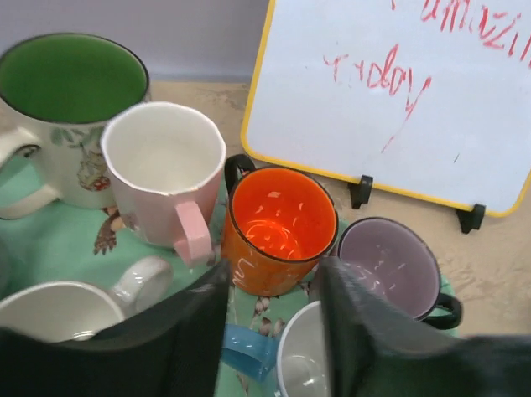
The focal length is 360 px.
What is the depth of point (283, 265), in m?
0.26
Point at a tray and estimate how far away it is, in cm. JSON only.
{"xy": [71, 243], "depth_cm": 30.4}
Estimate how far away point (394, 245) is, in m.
0.32
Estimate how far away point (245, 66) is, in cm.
49.3
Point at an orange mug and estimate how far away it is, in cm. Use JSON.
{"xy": [281, 213], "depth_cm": 33.5}
